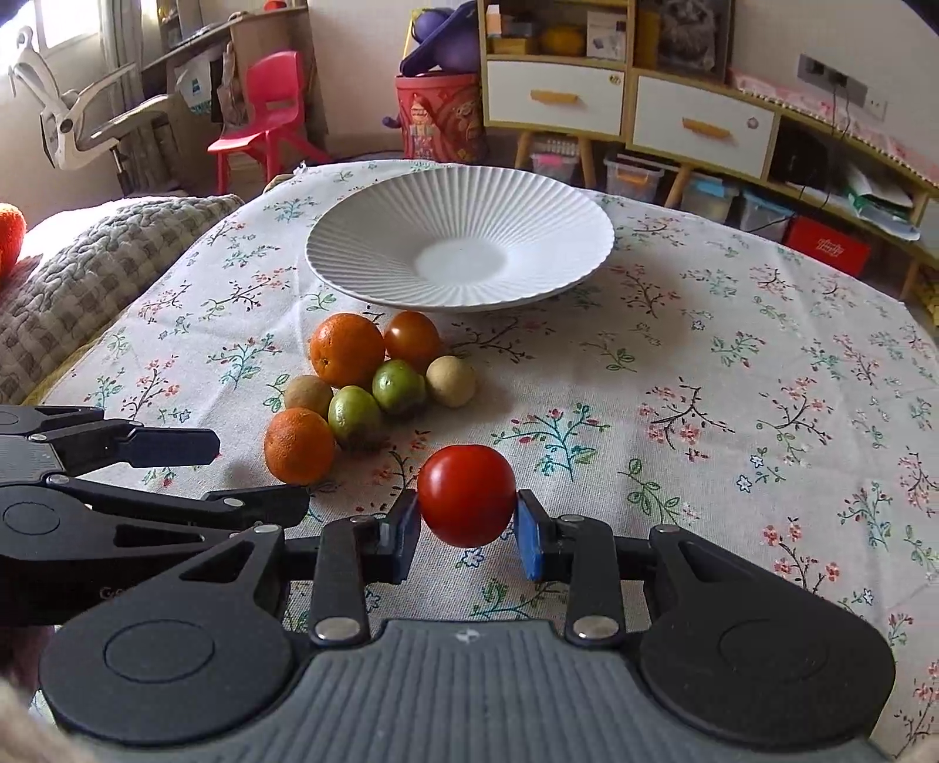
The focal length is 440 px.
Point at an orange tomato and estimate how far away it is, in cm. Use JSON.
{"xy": [412, 339], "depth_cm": 22.6}
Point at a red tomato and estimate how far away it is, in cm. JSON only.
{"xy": [467, 495], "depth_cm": 13.0}
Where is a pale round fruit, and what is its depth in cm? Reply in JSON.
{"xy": [451, 382], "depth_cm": 21.3}
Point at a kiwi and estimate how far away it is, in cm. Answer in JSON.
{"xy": [308, 395], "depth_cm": 20.8}
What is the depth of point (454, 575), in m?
0.166
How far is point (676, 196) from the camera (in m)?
1.002
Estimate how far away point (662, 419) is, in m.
0.211
